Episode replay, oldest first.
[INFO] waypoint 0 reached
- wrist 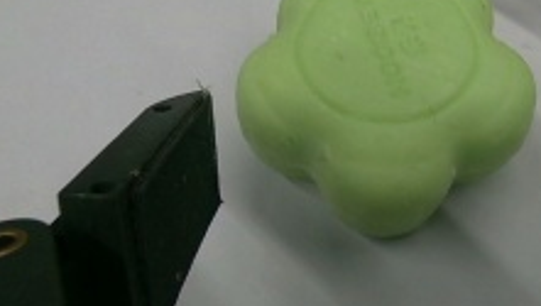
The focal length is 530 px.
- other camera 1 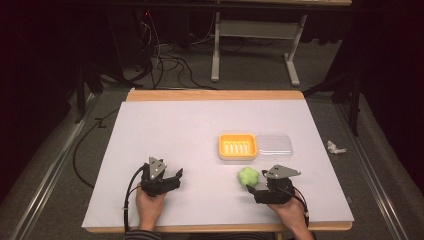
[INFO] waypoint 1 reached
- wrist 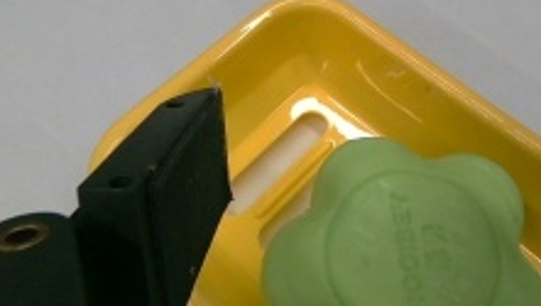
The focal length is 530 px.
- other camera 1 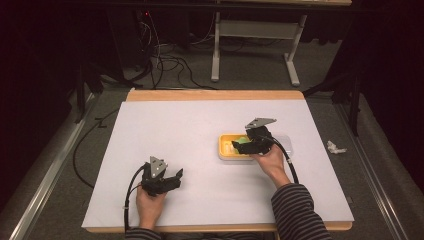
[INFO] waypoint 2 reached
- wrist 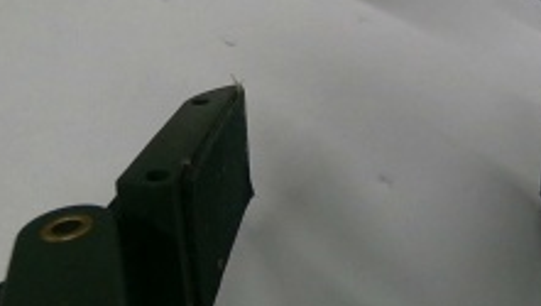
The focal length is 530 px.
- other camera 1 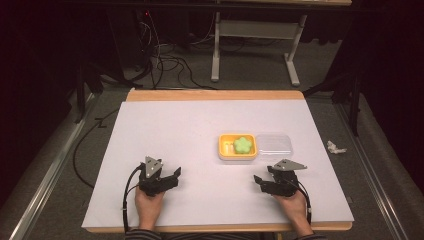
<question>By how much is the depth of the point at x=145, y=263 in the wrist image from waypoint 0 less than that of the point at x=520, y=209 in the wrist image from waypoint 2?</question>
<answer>3.3 centimeters.</answer>
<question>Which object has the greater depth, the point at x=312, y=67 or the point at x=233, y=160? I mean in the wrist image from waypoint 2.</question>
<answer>The point at x=312, y=67.</answer>
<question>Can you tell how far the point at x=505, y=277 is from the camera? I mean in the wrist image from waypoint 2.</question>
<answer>Approx. 9.9 centimeters.</answer>
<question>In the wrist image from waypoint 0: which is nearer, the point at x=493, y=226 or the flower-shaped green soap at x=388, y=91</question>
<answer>The flower-shaped green soap at x=388, y=91.</answer>
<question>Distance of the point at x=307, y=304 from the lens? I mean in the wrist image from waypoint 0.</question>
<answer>Approx. 12.2 centimeters.</answer>
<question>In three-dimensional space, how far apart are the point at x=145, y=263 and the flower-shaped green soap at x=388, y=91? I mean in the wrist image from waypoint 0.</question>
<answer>Approx. 5.6 centimeters.</answer>
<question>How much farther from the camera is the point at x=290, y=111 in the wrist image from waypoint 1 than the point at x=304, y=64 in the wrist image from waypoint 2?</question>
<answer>4.3 centimeters.</answer>
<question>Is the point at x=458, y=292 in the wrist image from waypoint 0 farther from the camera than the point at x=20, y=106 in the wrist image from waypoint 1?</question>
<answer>No.</answer>
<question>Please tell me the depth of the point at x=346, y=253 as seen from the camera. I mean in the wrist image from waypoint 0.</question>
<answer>Approx. 12.6 centimeters.</answer>
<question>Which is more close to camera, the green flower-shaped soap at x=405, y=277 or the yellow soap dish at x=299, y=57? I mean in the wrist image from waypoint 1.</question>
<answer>The green flower-shaped soap.</answer>
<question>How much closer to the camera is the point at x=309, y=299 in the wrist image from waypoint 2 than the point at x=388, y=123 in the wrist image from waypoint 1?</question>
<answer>5.9 centimeters.</answer>
